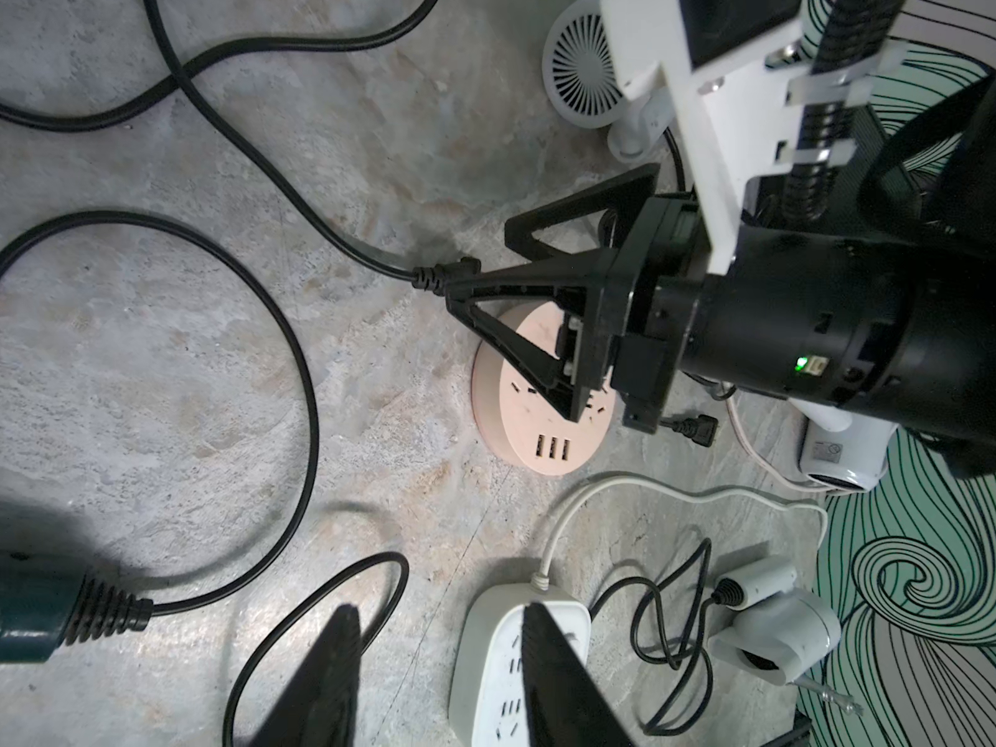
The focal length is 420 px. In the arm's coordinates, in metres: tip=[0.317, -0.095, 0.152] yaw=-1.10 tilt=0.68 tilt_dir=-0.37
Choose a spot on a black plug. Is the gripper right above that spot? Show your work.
Black plug: pixel (698, 429)
Spot straight below the gripper: (304, 483)
Offset right in the picture ≈ 0.358 m
Offset up in the picture ≈ -0.004 m
Picture right, in the arm's axes = (cos(yaw), sin(yaw)) = (cos(-1.10), sin(-1.10)) = (0.454, -0.891)
Picture up, in the arm's axes = (-sin(yaw), cos(yaw)) = (0.891, 0.454)
Move = offset right × picture right + offset up × picture up = 0.358 × (0.454, -0.891) + (-0.004) × (0.891, 0.454) = (0.159, -0.321) m
Target = tip + move = (0.317, -0.095) + (0.159, -0.321) = (0.476, -0.416) m
Distance to move = √(0.159² + (-0.321)²) = 0.358 m
Lined up (within 0.02 m)? 0.358 ≥ 0.02, so no
